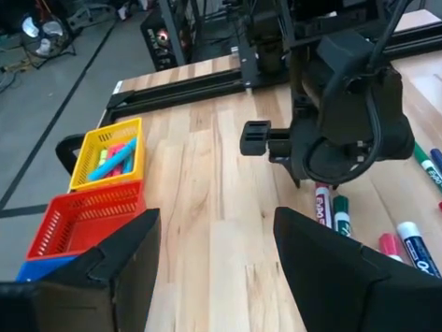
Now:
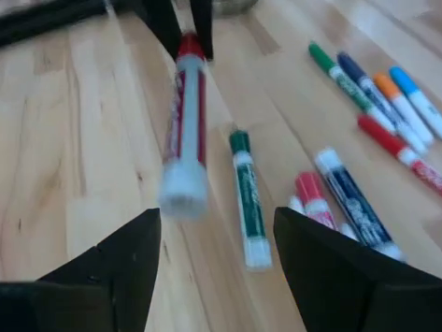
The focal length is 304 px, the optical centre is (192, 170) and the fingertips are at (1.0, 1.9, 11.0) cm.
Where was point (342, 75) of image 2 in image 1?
[432, 167]
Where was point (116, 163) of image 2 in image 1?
[246, 202]
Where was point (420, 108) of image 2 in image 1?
out of view
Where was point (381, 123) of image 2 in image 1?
out of view
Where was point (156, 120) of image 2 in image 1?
[278, 178]
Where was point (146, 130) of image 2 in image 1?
[270, 186]
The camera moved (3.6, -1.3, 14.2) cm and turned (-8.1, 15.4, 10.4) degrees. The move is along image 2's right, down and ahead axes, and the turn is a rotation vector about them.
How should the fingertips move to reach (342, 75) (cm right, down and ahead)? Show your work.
In image 1: (432, 167)
Lens distortion: small, but there's too little parallax to triangulate reliably
Estimated depth ≈ 29.2 cm
Right of the camera ≈ 14.6 cm
Down from the camera ≈ -9.2 cm
From the fingertips = (right, down, depth) - fingertips = (14.6, -9.2, 29.2) - (1.0, 1.9, 11.0) = (13.6, -11.1, 18.2) cm
Between the fingers? no
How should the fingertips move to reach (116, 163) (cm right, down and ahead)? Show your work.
In image 1: (246, 202)
Lens distortion: small
Without the rotation = (246, 202) rotated by (8.1, -15.4, -10.4) degrees = (165, 156)
Disparity in x = 165 - 116 = 49 px
Pixels from centre = 165 - 192 = -27 px
Depth = (focal length × move right - pixels from centre × move ahead) / disparity = (304 × 3.6 - (-27) × 14.2) / 49 = (1094.4 - (-383.4)) / 49 = 1477.8 / 49 = 30.2 cm
Right of the camera = (x - centre x) × depth / focal length = (116 - 192) × 30.2 / 304 = -7.5 cm
Down from the camera = (y - centre y) × depth / focal length = (163 - 170) × 30.2 / 304 = -0.7 cm
From the fingertips = (right, down, depth) - fingertips = (-7.5, -0.7, 30.2) - (1.0, 1.9, 11.0) = (-8.5, -2.6, 19.2) cm
Between the fingers? no
